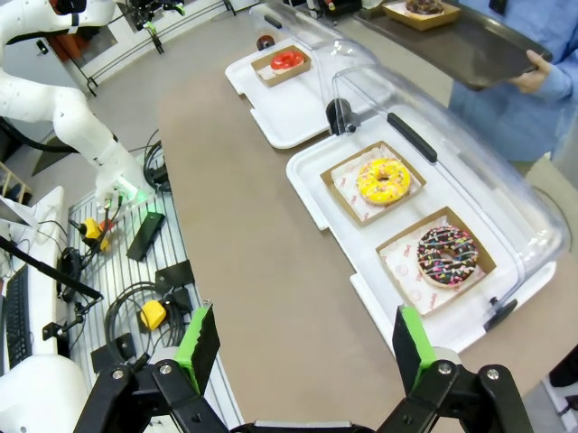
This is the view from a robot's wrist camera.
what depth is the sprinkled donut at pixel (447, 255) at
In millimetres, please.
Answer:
437 millimetres.
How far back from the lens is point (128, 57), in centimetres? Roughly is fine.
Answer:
356 centimetres.
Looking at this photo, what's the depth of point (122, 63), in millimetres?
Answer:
3583 millimetres.
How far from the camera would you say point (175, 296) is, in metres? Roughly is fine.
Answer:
0.73 metres.
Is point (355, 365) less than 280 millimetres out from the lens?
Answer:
No.
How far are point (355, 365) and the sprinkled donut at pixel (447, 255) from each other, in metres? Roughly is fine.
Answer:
0.21 metres.
